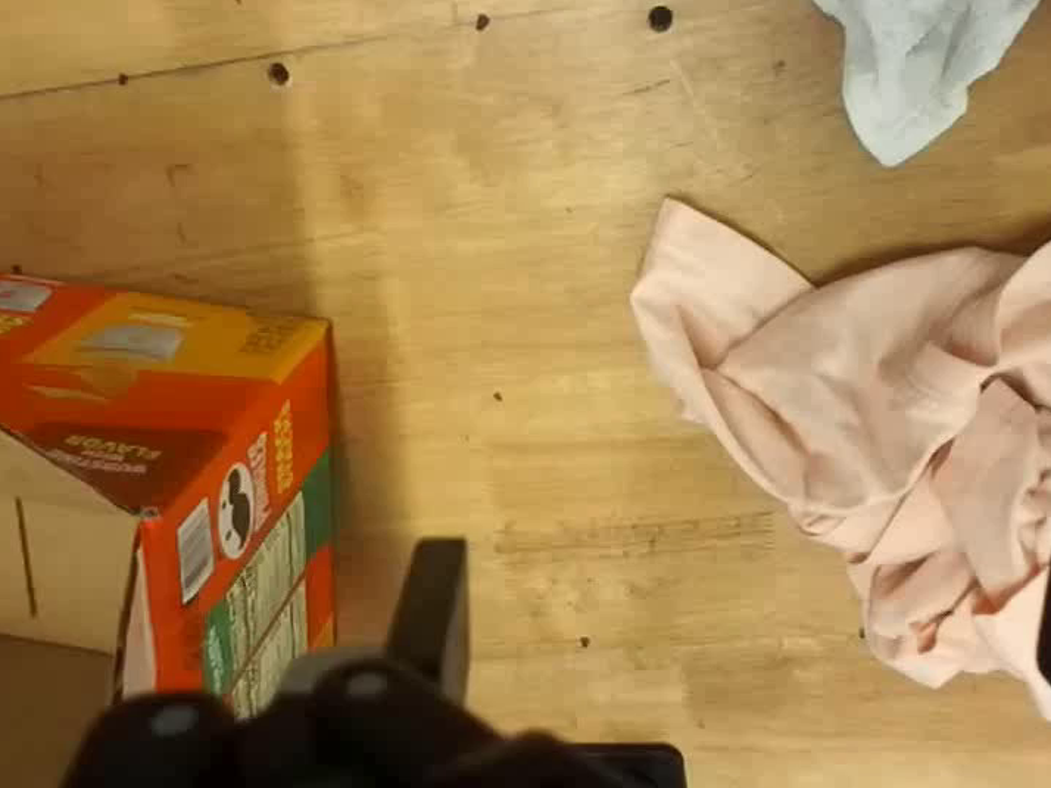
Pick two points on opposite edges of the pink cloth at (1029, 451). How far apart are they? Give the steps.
True span: about 16.5 cm
Edges: (1024, 680), (1035, 254)
Apparent span = sqrt((1035 - 1024)^2 + (680 - 254)^2) = 426 px
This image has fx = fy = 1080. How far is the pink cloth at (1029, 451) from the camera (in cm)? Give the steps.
Depth = focal length * true span / apparent span = 1080 * 16.5 / 426 = 41.8 cm
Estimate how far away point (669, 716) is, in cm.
57.1
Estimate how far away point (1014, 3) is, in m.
0.371
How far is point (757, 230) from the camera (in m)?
0.444
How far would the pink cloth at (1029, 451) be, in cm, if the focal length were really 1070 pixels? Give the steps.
Depth = focal length * true span / apparent span = 1070 * 16.5 / 426 = 41.4 cm
